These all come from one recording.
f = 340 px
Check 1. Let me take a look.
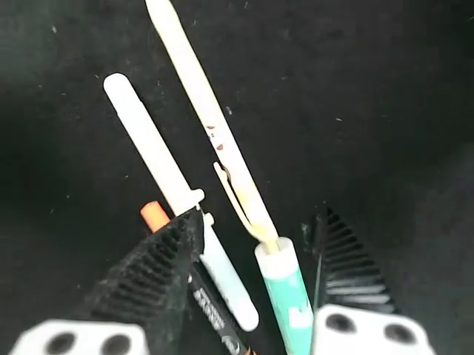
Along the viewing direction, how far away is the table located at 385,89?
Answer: 18.7 cm.
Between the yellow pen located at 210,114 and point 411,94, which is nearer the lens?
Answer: The yellow pen located at 210,114.
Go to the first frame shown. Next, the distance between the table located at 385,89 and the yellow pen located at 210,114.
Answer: 10.1 cm.
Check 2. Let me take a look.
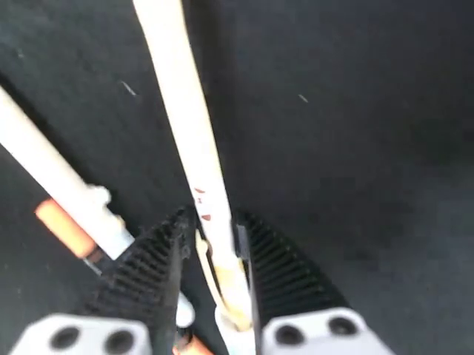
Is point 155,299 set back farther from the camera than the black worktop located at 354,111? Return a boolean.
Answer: False
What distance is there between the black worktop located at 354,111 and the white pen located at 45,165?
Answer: 11.6 cm.
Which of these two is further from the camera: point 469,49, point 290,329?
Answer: Point 469,49.
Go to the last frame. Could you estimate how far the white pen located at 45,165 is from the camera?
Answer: 12.4 cm.
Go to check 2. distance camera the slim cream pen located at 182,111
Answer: 10.7 cm.
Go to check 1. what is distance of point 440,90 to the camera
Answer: 19.3 cm.
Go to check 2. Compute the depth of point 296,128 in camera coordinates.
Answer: 12.9 cm.
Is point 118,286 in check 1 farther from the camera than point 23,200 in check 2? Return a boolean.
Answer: False
